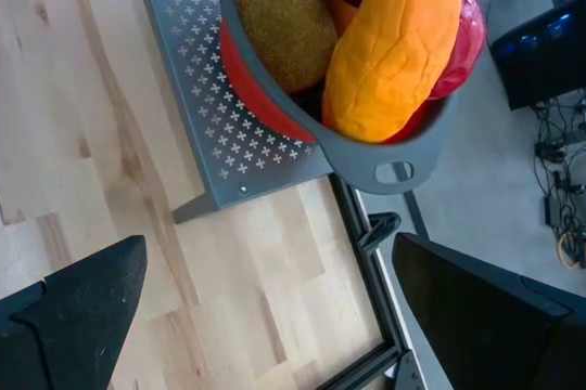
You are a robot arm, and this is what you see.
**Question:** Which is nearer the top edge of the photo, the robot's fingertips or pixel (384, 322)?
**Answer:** the robot's fingertips

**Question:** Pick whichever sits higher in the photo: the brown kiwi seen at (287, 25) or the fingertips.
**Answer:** the brown kiwi seen at (287, 25)

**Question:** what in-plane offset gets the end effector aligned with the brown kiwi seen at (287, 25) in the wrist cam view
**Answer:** 1 cm right, 7 cm up

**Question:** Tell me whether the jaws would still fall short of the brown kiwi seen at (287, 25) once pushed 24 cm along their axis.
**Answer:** no

